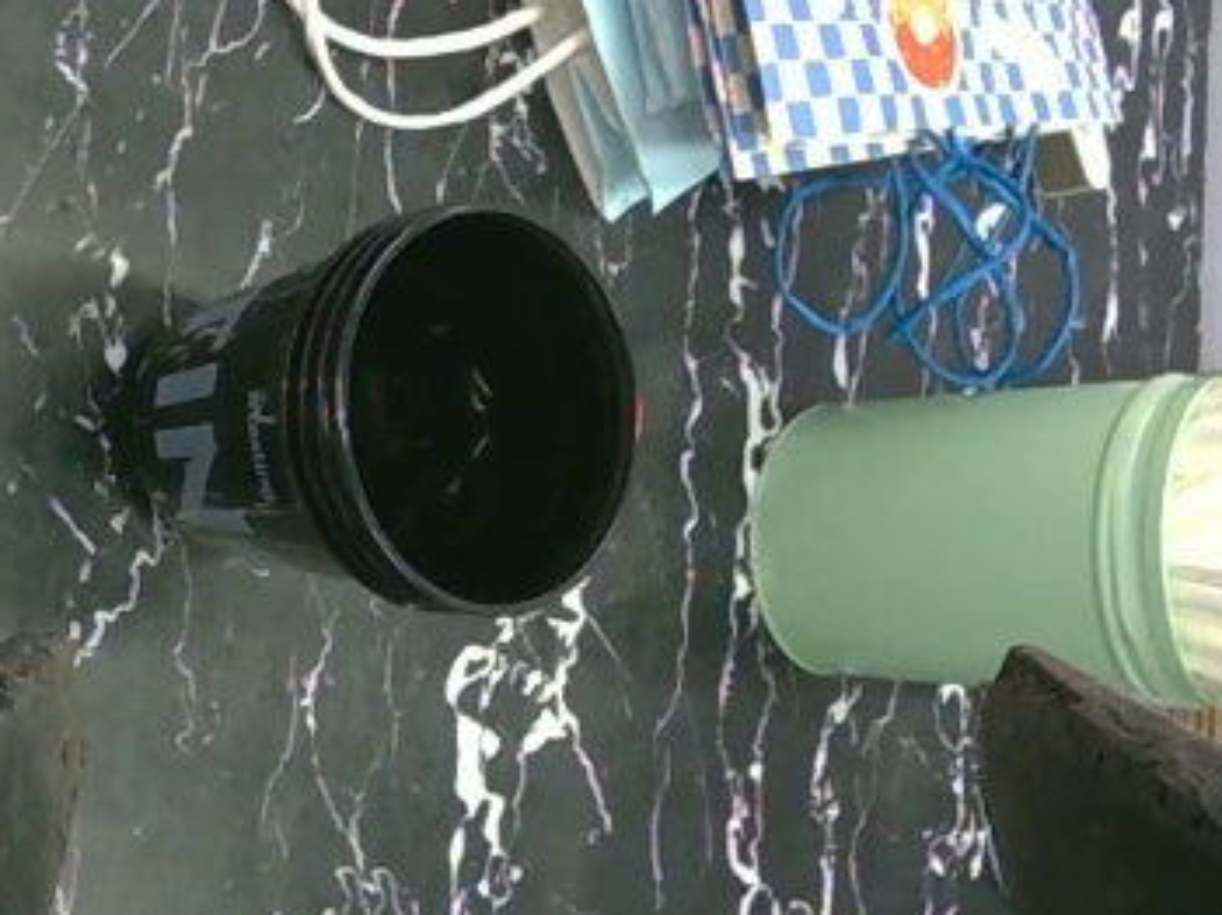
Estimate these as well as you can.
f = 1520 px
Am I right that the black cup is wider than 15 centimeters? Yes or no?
No

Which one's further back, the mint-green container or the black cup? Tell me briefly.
The mint-green container is the more distant one.

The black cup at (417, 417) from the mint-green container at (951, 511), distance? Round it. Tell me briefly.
roughly 20 centimeters

